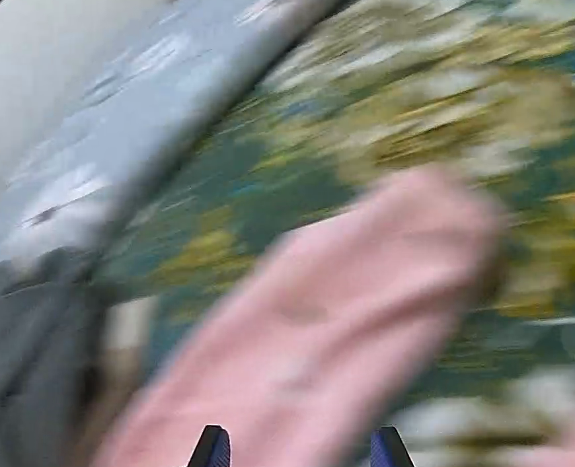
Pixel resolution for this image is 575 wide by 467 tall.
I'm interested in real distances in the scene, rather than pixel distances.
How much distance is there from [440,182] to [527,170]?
0.07 m

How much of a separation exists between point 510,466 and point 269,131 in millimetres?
397

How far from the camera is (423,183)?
0.973ft

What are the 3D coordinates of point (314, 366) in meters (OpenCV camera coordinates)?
(0.017, 0.084, 0.249)

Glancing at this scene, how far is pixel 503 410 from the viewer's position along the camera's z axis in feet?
0.60

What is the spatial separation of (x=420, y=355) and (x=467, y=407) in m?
0.04

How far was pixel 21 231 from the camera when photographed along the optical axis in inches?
20.78

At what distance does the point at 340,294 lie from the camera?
27.2 cm

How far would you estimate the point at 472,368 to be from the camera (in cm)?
20.8

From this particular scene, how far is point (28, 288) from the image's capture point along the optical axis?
0.37m

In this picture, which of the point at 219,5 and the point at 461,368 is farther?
the point at 219,5

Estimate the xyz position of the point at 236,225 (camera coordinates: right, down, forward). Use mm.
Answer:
(-48, -8, 389)

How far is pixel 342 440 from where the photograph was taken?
21.9 centimetres

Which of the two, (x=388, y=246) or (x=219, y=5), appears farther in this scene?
(x=219, y=5)

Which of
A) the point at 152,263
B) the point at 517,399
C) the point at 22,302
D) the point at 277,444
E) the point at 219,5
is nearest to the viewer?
the point at 517,399

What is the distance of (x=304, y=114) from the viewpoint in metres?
0.44

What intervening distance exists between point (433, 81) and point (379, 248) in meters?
0.20

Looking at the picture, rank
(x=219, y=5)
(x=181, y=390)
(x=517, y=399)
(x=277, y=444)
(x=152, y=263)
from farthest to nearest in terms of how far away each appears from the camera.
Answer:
(x=219, y=5)
(x=152, y=263)
(x=181, y=390)
(x=277, y=444)
(x=517, y=399)

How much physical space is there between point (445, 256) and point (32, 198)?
0.66 metres

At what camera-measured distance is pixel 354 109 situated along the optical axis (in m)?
0.40

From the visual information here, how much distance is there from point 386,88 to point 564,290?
27.4 cm

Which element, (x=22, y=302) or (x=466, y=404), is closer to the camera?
(x=466, y=404)

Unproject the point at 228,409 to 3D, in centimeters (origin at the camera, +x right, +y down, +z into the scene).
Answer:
(-4.1, 11.7, 25.5)
